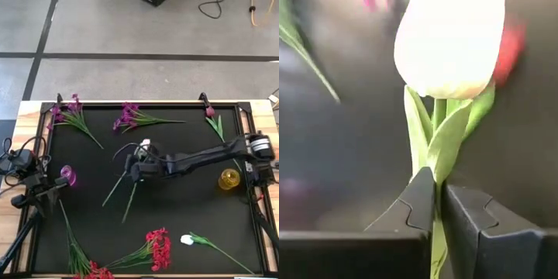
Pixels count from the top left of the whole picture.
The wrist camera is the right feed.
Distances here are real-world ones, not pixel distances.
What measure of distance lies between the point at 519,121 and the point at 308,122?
0.852 feet

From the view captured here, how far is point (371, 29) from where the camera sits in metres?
0.315

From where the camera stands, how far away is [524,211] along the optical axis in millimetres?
197

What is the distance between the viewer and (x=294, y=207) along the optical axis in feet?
1.017

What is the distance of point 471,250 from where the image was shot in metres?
0.066

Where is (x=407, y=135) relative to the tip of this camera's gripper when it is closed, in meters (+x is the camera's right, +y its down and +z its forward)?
(-0.022, -0.022, 0.150)

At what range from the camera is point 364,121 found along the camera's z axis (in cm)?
28.8

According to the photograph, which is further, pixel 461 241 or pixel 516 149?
pixel 516 149

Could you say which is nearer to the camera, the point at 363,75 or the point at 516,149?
the point at 516,149

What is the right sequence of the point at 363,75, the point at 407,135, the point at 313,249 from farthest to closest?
the point at 363,75
the point at 407,135
the point at 313,249

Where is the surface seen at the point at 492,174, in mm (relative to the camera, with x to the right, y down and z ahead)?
(62, 29, 214)

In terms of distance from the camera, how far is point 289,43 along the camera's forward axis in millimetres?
361

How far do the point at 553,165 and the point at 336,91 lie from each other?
0.256 m

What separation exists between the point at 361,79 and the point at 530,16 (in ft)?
0.626

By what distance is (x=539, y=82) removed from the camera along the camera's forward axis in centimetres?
21.2

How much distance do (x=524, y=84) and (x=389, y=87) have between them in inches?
5.51

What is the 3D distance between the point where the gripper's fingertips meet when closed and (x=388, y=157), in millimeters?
160

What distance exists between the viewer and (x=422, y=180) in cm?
8.9

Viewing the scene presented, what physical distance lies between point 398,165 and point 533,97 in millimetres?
139

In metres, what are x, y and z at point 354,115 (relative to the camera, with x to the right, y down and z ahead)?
(-0.076, -0.028, 0.298)

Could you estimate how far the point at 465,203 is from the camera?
0.072 metres

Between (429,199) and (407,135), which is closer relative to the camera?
(429,199)

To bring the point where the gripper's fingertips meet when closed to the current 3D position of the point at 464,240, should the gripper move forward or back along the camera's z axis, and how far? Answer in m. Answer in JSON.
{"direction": "back", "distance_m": 0.038}

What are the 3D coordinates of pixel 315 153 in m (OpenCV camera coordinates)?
(-0.128, 0.018, 0.313)

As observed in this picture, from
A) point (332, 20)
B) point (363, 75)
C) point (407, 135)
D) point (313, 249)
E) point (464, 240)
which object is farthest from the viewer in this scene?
point (332, 20)

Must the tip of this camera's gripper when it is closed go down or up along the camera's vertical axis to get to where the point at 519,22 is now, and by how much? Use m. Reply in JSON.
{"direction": "up", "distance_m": 0.125}

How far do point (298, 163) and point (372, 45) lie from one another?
17.6 centimetres
